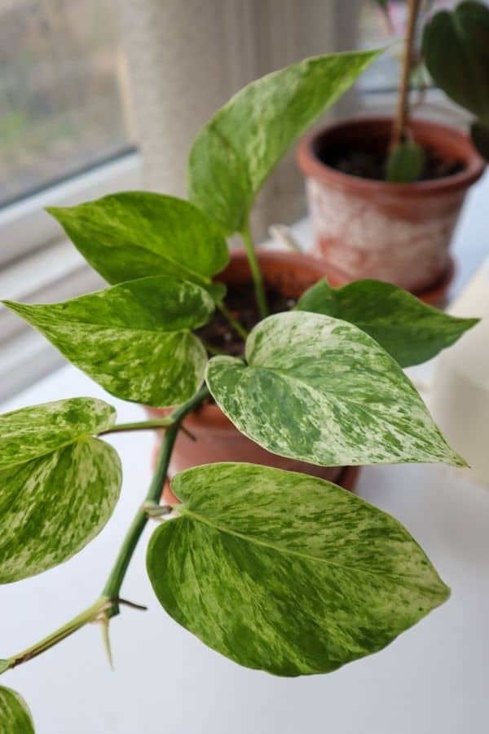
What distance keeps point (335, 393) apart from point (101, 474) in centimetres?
13

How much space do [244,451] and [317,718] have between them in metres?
0.18

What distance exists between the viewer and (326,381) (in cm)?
31

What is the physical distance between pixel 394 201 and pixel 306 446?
0.45 metres

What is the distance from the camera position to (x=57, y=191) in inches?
34.7

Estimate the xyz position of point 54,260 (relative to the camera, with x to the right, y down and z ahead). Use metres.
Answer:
(-0.25, -0.14, 0.87)

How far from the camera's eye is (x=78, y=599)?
500mm

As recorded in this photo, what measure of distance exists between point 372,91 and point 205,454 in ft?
3.06

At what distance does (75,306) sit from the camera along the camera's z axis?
32cm

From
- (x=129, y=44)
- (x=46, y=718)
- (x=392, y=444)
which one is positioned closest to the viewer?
(x=392, y=444)

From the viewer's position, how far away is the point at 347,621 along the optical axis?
29 cm

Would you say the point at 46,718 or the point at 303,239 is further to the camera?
the point at 303,239

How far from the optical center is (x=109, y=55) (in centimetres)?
87

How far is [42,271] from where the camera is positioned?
85 cm

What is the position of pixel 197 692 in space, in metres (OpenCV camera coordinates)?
(-0.03, 0.22, 0.44)

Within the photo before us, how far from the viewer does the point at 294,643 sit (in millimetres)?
291

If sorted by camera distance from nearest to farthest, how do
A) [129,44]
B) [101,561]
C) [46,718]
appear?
[46,718], [101,561], [129,44]

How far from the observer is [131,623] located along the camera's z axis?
49 centimetres

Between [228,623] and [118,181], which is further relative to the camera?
[118,181]

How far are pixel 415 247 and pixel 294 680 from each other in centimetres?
45

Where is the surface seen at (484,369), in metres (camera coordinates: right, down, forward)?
(0.18, 0.00, 0.52)

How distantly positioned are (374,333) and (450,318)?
0.05 m

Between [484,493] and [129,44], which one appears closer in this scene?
[484,493]
